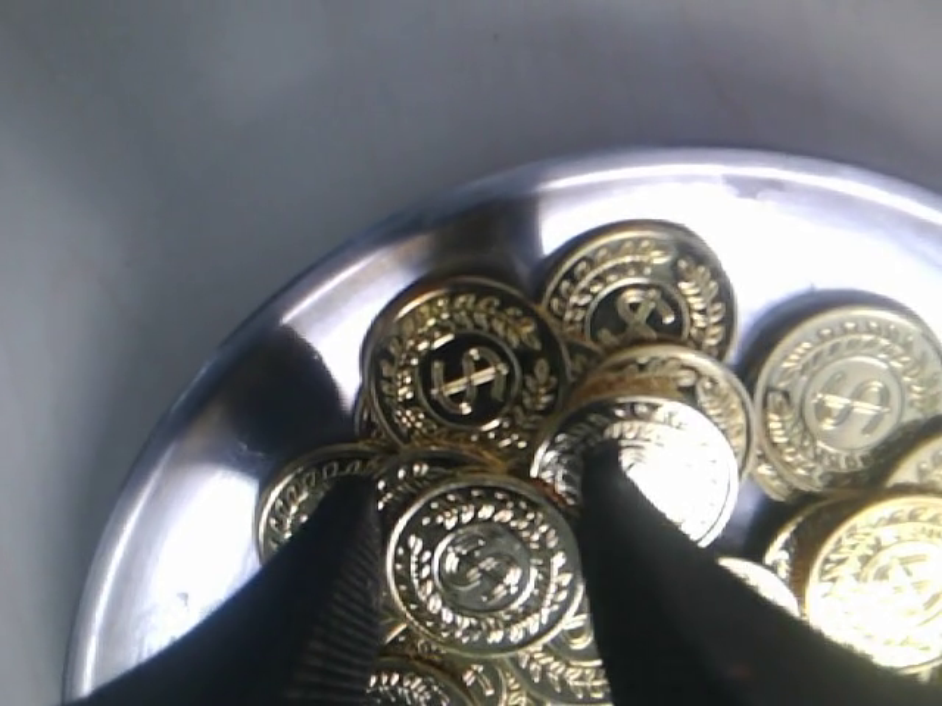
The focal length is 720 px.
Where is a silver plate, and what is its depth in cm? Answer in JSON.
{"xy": [797, 227], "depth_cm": 12.0}
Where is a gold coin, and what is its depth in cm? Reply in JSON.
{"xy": [639, 280], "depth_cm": 12.1}
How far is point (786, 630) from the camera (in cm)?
7.3
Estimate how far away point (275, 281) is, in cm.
12.7
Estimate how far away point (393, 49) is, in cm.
12.3
